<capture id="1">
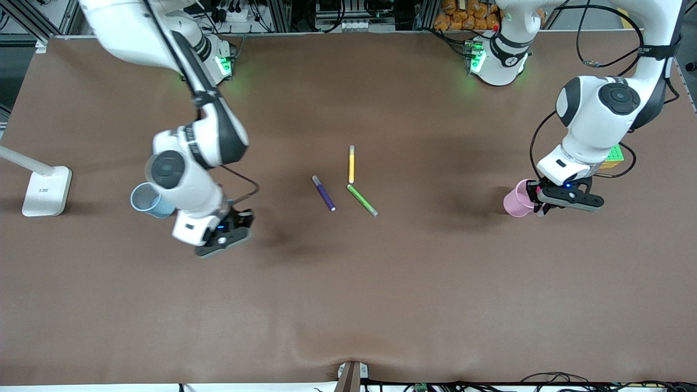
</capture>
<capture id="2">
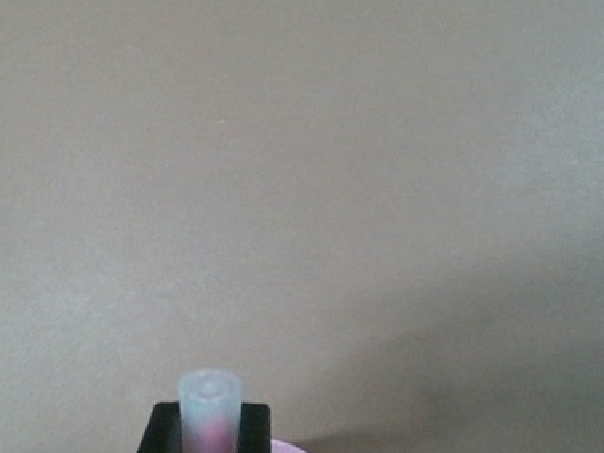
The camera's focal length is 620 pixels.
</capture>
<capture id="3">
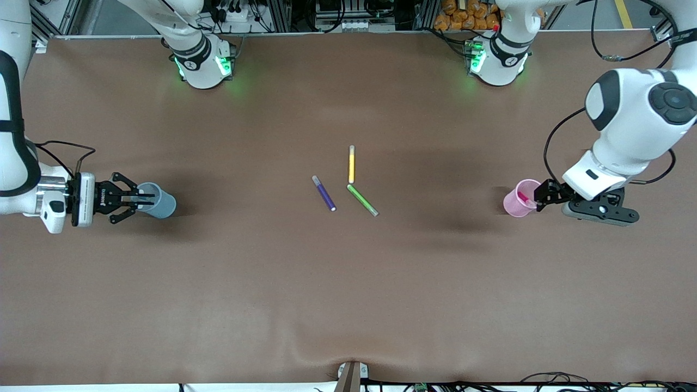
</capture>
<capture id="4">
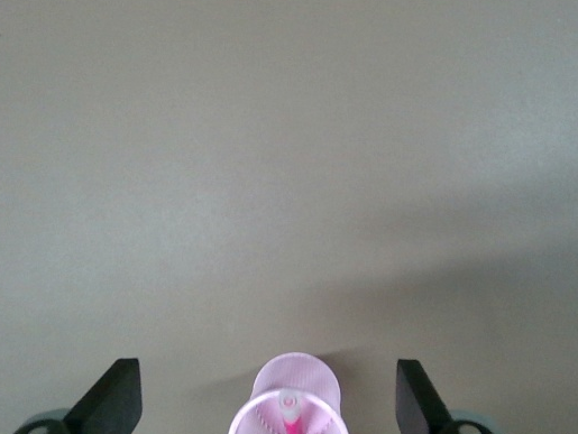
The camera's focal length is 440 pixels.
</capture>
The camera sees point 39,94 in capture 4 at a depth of 0.424 meters.
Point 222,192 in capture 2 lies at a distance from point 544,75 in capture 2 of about 0.177 meters.
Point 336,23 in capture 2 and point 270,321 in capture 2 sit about 0.163 meters from each other.
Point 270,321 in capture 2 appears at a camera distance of 0.321 meters.
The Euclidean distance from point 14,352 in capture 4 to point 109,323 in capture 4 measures 0.102 meters.
